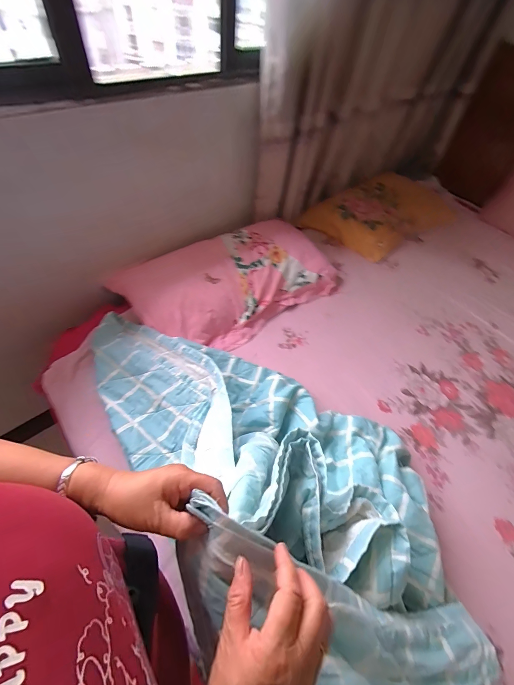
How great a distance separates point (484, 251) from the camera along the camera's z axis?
1.327 m

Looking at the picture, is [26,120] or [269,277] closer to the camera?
[26,120]

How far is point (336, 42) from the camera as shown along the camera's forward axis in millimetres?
811

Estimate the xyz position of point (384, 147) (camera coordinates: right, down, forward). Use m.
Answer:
(0.568, -0.872, 1.347)

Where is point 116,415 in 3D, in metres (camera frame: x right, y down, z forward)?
(-0.322, 0.168, 0.690)

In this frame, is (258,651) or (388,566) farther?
(388,566)

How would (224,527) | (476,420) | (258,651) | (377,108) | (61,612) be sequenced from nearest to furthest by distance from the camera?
1. (61,612)
2. (258,651)
3. (224,527)
4. (476,420)
5. (377,108)

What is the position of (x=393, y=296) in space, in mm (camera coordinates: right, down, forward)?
(493, -167, 1088)

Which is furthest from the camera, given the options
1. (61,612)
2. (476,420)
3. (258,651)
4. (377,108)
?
(377,108)

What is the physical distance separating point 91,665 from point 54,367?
81.1cm

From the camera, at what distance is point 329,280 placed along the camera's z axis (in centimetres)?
104.9

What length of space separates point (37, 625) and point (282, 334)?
818 millimetres

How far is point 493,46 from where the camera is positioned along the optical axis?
122.0 cm

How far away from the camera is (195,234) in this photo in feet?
4.766

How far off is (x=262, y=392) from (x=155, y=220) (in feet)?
3.076

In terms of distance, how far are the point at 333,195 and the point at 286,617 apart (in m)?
1.435

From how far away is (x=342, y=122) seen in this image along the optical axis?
1.073 meters

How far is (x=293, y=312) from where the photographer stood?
99.9cm

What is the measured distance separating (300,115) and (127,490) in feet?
3.455

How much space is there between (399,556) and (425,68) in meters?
1.603

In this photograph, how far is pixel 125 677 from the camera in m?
0.187

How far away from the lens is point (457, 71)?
1.249 meters
